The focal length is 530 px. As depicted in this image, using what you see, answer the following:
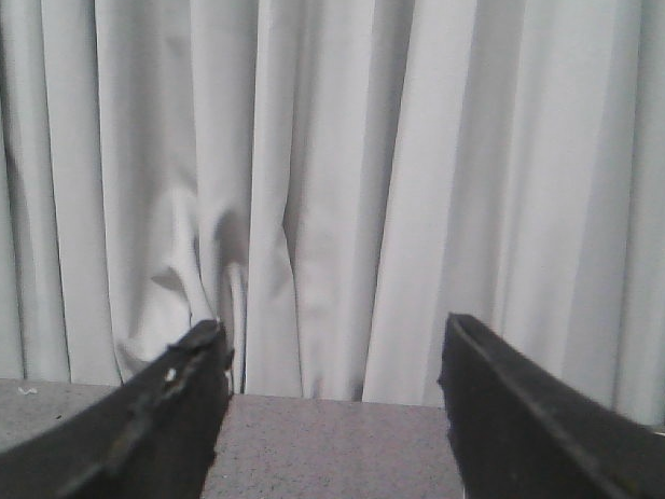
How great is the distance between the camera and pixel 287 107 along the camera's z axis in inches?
25.75

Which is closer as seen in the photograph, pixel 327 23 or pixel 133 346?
pixel 327 23

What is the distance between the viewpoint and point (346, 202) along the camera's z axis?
26.57 inches

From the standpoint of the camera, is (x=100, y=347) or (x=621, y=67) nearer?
(x=621, y=67)

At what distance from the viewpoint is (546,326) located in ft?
2.265

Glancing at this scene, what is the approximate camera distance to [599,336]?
69.0 centimetres

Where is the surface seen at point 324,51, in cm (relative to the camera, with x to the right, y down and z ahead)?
(-1.0, -25.0, 66.2)

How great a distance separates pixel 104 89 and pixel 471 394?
654 millimetres

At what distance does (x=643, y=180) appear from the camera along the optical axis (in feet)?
2.216

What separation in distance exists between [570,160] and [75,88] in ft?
1.982

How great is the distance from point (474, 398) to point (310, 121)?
623 millimetres

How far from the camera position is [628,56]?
614 millimetres

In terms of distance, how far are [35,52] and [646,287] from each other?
81.8 centimetres

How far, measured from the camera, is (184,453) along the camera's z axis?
0.088 metres

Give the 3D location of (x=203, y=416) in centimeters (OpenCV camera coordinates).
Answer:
(-2.3, 3.0, 9.6)

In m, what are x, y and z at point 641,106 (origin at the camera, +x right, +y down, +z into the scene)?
(0.385, -0.179, 0.659)

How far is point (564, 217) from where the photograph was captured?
656 millimetres

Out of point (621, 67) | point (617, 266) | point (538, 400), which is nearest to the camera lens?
point (538, 400)

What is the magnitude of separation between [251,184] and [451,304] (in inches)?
11.85

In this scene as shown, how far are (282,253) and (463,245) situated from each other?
0.233 meters

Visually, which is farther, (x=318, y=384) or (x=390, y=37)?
(x=318, y=384)

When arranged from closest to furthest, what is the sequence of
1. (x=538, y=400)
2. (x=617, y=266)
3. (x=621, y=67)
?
1. (x=538, y=400)
2. (x=621, y=67)
3. (x=617, y=266)

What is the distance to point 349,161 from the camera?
66.3 cm
